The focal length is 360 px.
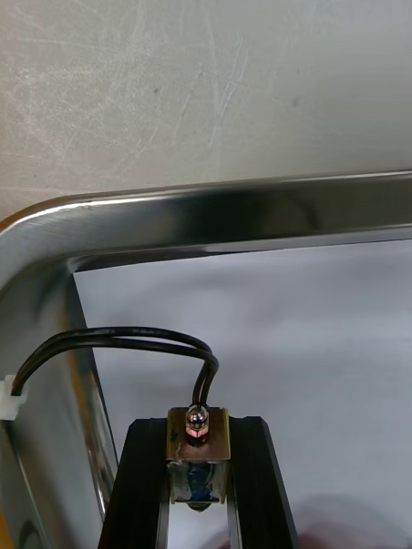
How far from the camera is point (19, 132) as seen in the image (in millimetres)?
95

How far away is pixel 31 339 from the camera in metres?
0.09

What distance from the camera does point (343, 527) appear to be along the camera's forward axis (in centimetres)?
14.8

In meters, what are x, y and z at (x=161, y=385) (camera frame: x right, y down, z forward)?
(-0.015, 0.037, 0.121)

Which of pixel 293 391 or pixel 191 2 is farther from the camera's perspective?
pixel 293 391

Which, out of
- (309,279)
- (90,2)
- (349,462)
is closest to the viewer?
(90,2)

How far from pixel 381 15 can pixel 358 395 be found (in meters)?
0.11

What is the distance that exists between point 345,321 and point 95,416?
88mm

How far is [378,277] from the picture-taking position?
0.11 m

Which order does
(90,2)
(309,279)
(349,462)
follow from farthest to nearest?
(349,462), (309,279), (90,2)

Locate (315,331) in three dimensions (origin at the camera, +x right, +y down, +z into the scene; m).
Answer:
(0.035, 0.018, 0.115)

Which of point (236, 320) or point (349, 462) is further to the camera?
point (349, 462)

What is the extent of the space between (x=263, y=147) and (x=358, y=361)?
0.08 metres

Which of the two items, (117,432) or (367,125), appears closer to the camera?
(367,125)

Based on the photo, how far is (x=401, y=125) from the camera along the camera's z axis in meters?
0.10

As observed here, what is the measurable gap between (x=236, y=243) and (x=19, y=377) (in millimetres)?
65

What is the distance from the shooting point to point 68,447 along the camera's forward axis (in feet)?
0.37

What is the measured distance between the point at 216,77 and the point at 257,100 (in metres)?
0.01

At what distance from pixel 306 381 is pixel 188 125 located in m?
0.09

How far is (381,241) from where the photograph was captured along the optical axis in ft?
0.35

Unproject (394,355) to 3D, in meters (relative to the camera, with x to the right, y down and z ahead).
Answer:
(0.062, 0.027, 0.120)

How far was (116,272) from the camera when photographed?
10.6 cm

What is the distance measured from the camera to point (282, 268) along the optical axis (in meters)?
0.11
